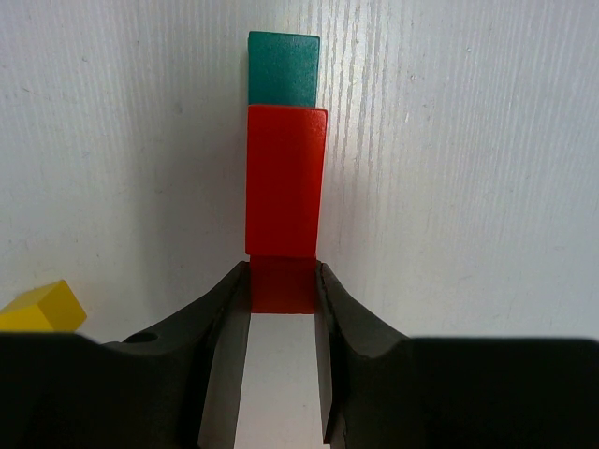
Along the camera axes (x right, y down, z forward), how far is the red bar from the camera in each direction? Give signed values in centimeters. (-0.5, -1.3, 12.3)
